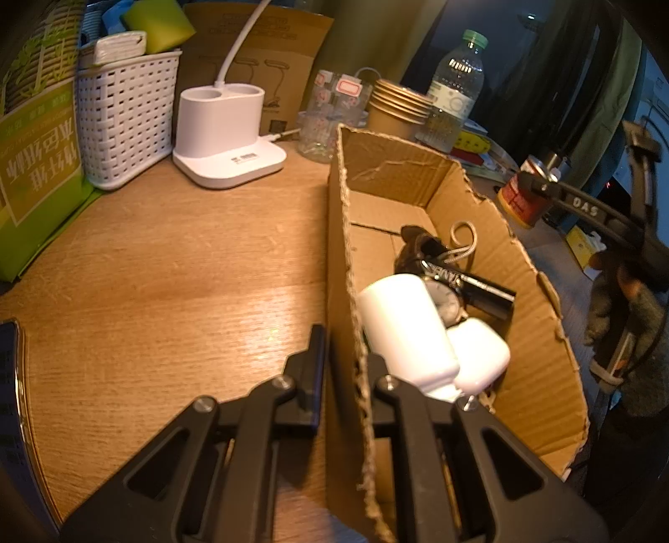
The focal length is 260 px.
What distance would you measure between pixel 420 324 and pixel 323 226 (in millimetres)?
123

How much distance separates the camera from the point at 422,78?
0.443m

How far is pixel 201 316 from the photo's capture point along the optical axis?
12.7 centimetres

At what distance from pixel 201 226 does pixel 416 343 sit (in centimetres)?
15.9

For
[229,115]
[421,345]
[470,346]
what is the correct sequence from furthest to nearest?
1. [229,115]
2. [470,346]
3. [421,345]

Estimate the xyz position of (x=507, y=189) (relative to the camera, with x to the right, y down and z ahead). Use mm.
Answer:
(179, -81, 207)

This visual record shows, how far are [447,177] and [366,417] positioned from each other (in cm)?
23.9

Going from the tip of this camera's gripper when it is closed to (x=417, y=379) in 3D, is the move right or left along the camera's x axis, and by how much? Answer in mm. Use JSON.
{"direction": "right", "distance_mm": 36}

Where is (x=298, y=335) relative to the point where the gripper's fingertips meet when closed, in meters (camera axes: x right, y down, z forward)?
(-0.018, 0.002, 0.008)

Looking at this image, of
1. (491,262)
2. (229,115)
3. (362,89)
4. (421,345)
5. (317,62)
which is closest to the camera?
(421,345)

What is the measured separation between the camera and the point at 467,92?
22.7cm

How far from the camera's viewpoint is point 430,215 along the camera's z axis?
0.249 metres

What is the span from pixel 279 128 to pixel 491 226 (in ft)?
0.868

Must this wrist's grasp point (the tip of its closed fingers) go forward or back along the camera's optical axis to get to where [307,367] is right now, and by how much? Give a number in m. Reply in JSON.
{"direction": "back", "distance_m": 0.041}

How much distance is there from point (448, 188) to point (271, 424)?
244 millimetres

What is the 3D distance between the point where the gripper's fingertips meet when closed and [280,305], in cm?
3.7

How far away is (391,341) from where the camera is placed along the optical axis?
0.107 meters

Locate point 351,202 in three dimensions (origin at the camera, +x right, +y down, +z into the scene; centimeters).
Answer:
(1.8, -6.1, 23.0)

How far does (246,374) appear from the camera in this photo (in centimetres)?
11.6

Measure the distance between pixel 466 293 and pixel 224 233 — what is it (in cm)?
16.5

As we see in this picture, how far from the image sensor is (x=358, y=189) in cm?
24.5

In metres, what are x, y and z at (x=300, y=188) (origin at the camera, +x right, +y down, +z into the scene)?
(-0.029, -0.075, 0.231)

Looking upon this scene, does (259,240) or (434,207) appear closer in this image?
(259,240)

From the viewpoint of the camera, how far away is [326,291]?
0.164m

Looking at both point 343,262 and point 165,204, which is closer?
point 343,262

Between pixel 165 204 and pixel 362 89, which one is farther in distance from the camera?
pixel 362 89

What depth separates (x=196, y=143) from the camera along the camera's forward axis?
7.50 inches
